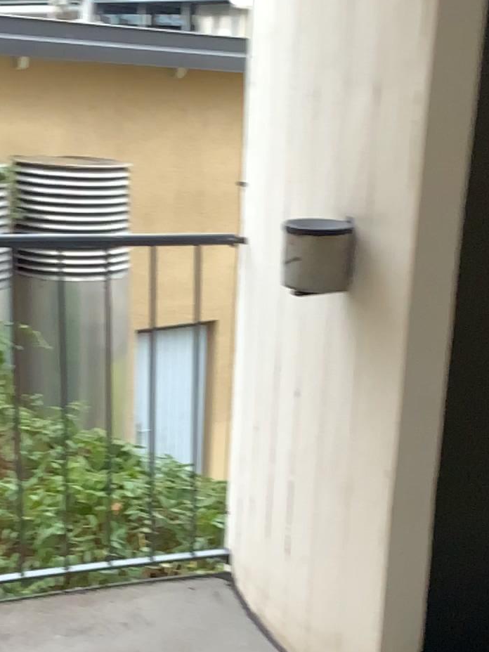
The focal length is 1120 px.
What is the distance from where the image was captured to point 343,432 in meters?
2.60

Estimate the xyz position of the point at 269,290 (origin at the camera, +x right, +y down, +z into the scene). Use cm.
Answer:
(6, -9, 291)

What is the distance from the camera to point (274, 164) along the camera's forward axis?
283cm

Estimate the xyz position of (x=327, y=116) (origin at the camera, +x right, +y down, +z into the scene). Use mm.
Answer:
(187, -470, 2566)

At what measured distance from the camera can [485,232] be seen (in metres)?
4.73

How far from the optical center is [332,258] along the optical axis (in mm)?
2514

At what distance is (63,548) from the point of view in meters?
3.21

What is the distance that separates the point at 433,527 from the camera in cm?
472

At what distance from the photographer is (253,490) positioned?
9.94 ft

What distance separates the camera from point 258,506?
3.00 metres

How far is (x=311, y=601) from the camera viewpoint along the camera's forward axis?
2765mm
